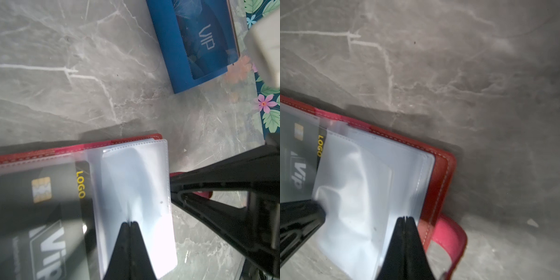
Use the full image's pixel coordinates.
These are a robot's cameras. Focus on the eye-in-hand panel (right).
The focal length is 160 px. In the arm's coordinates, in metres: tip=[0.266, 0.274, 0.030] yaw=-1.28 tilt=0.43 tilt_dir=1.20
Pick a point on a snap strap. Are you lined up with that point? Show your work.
Snap strap: pixel (451, 233)
Going straight down, the gripper lands at: (411, 205)
Error right in the picture: about 0.028 m
Error up in the picture: about -0.007 m
Picture right, in the arm's axes = (cos(yaw), sin(yaw)) = (cos(-1.28), sin(-1.28)) = (0.287, -0.958)
Picture up, in the arm's axes = (-sin(yaw), cos(yaw)) = (0.958, 0.287)
Move = error right * picture right + error up * picture up = 0.028 * (0.287, -0.958) + (-0.007) * (0.958, 0.287) = (0.001, -0.029) m
New position = tip + move = (0.266, 0.274) + (0.001, -0.029) = (0.267, 0.245) m
Distance to move = sqrt(0.001^2 + (-0.029)^2) = 0.029 m
Lined up (within 0.02 m)? 0.029 >= 0.02, so no
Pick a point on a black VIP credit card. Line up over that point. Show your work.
Black VIP credit card: pixel (296, 155)
Going straight down, the gripper lands at: (411, 205)
Error right in the picture: about -0.086 m
Error up in the picture: about 0.030 m
Picture right, in the arm's axes = (cos(yaw), sin(yaw)) = (cos(-1.28), sin(-1.28)) = (0.287, -0.958)
Picture up, in the arm's axes = (-sin(yaw), cos(yaw)) = (0.958, 0.287)
Move = error right * picture right + error up * picture up = -0.086 * (0.287, -0.958) + 0.030 * (0.958, 0.287) = (0.004, 0.091) m
New position = tip + move = (0.266, 0.274) + (0.004, 0.091) = (0.270, 0.365) m
Distance to move = sqrt(0.004^2 + 0.091^2) = 0.091 m
Lined up before moving (within 0.02 m)? 0.091 >= 0.02, so no
